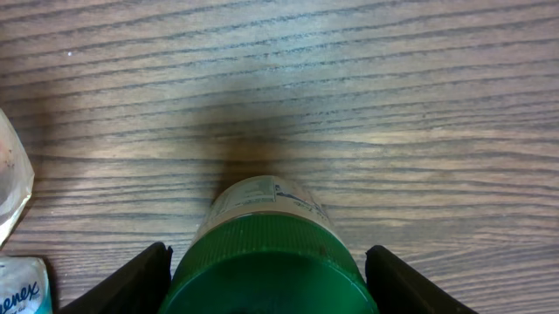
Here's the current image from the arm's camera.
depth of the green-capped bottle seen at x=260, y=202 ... 105 mm
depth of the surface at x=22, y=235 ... 152 mm
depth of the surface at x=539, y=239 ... 169 mm
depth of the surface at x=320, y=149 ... 154 mm
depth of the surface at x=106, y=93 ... 143 mm
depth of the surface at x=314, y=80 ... 148 mm
